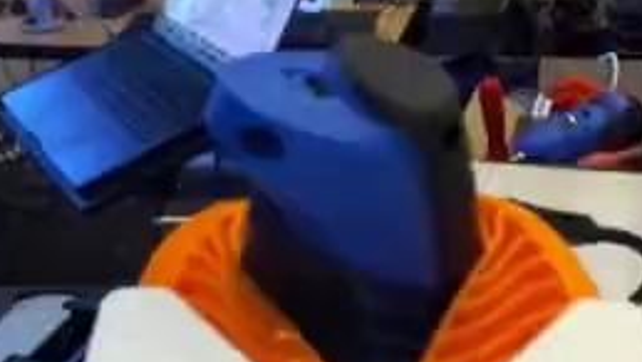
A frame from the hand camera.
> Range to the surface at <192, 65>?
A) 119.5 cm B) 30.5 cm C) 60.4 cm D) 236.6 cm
A
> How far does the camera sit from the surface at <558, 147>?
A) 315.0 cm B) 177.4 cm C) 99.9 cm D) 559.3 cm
C
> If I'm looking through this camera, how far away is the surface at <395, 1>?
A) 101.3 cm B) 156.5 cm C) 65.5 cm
B
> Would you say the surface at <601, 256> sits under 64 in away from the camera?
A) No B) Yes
B
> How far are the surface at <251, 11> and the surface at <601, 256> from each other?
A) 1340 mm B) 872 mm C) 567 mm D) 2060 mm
C
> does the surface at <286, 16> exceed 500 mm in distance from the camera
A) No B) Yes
B
